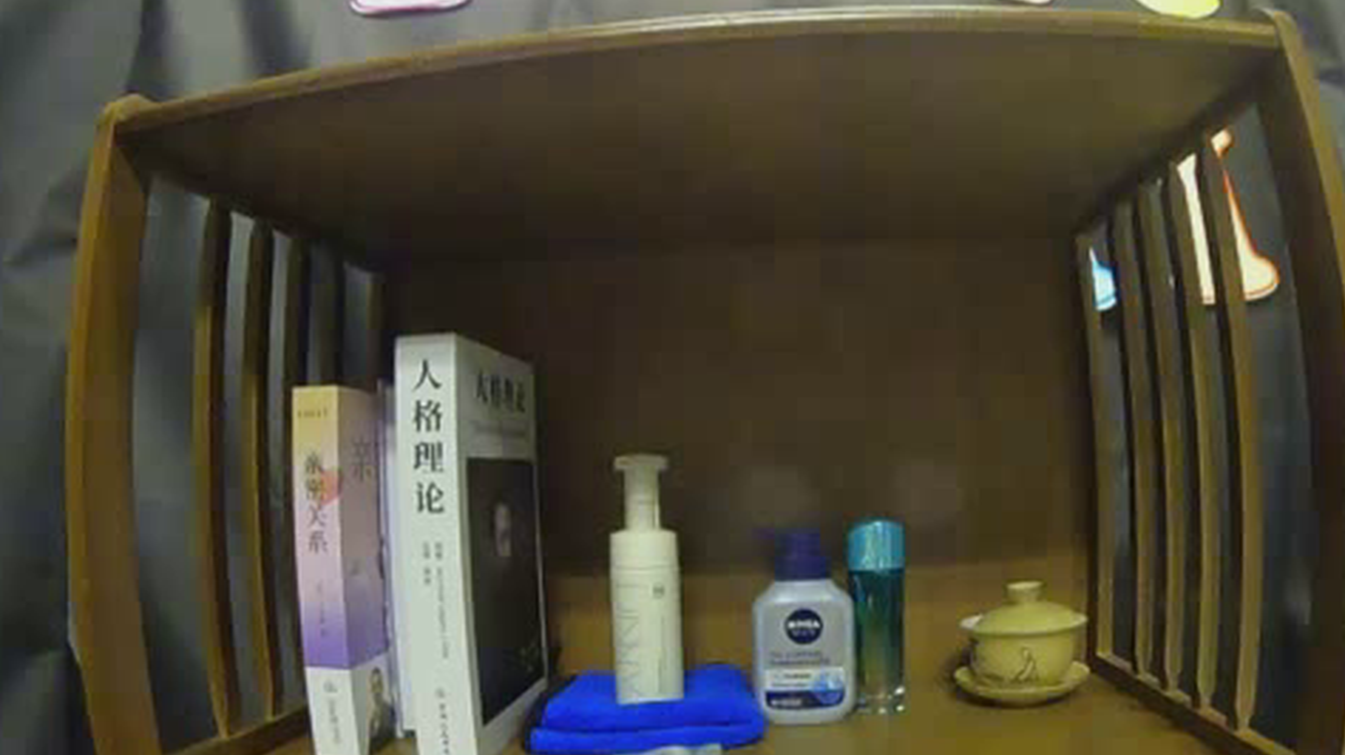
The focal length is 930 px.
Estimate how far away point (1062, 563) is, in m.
0.643
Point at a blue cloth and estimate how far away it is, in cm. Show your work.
Pixel: (588, 728)
Edges: (538, 718), (756, 702)
Apparent size = √((756 − 538)² + (718 − 702)²) = 219 px
True size ≈ 12.6 cm
Distance = focal length × true size / apparent size = 930 × 12.6 / 219 = 53.5 cm
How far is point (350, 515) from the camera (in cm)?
48.5
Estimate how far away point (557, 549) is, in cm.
68.0
